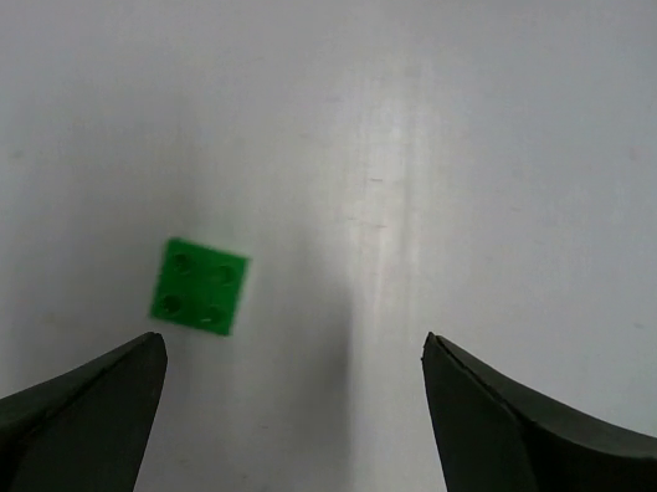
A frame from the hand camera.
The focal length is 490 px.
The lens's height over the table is 20.4 centimeters.
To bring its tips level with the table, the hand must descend 5.9 centimeters.
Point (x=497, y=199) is 0.0 centimeters above the table.
